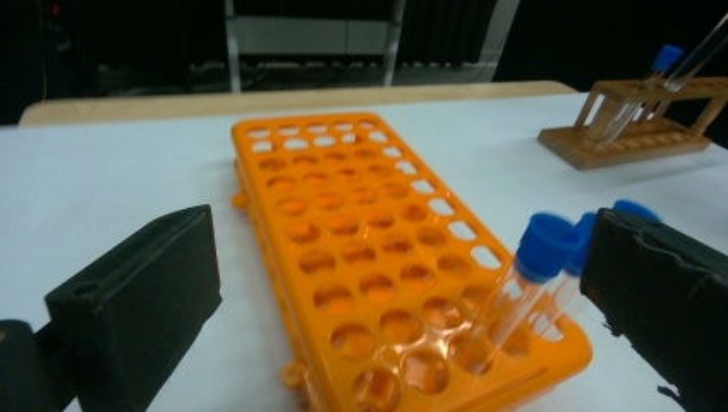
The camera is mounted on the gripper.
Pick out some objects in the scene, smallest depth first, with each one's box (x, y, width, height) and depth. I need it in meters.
test tube with blue cap: [453, 213, 131, 161]; 0.108 m
orange plastic test tube rack: [232, 113, 359, 299]; 0.187 m
test tube with blue cap: [601, 45, 82, 101]; 0.344 m
wooden test tube rack: [537, 77, 191, 93]; 0.461 m

